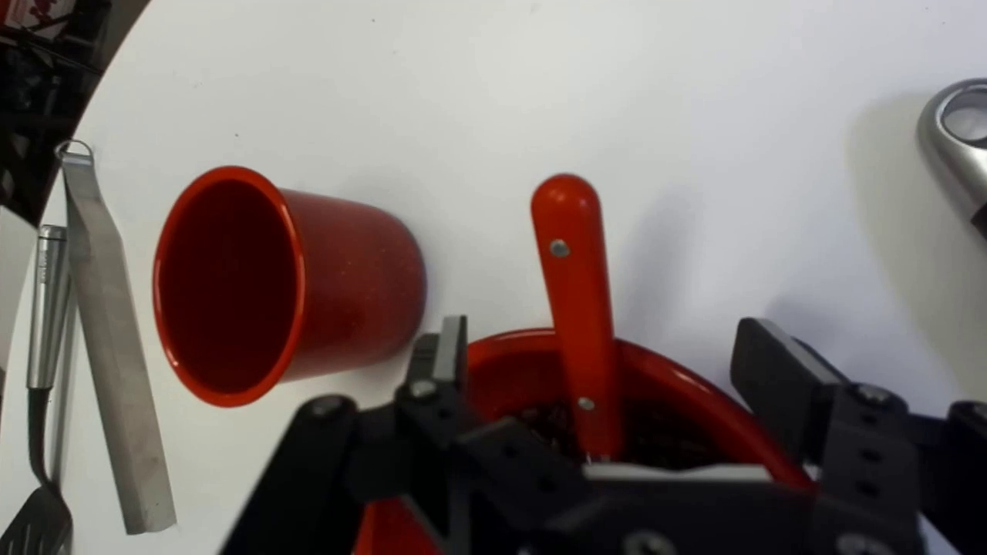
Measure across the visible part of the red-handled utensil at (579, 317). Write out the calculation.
Actual size ≈ 1.6 cm
Opposite edges: (553, 320), (611, 314)
Size in the image = √((611 - 553)² + (320 - 314)²) = 58 px
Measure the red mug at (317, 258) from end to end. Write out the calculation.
Actual size ≈ 11.3 cm
Opposite edges: (154, 310), (407, 230)
Size in the image = √((407 - 154)² + (310 - 230)²) = 265 px
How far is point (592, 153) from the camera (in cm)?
22.7
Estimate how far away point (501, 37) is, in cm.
24.7
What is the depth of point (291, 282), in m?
0.295
